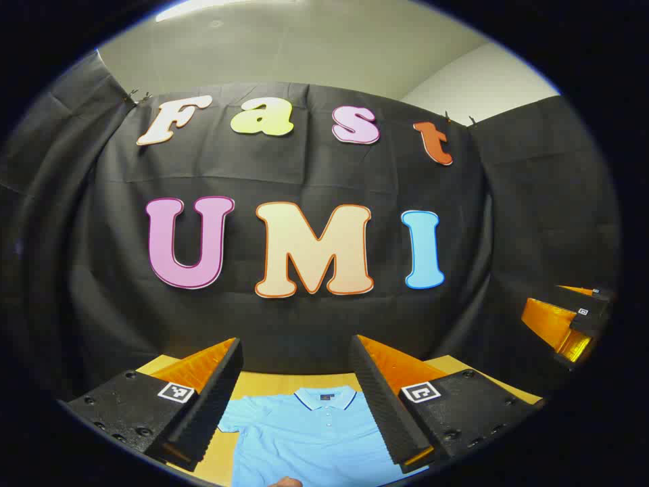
- For this image, is the camera closer to the spot at column 266, row 295 or not, when compared with the spot at column 381, row 200? Write 1 for yes and 0 for no.
- 1
- how far is the spot at column 269, row 275 from the spot at column 381, row 200 in real life
Measure in centimeters.
- approx. 43.0 cm
- From where this photo was taken, how far away is the spot at column 159, row 281 in centimeters?
- approx. 51.6 cm
- What's the as-the-crow-flies distance from the spot at column 159, row 281 to the spot at column 266, row 295 in centimeters?
- approx. 35.0 cm
- How far is the spot at column 441, row 243 from where the picture was taken in centimeters?
- approx. 66.2 cm
- Range to the spot at column 292, row 302 in centimeters?
- approx. 57.5 cm
- At what distance from the camera does the spot at column 216, row 280 appear in centimeters?
- approx. 54.8 cm
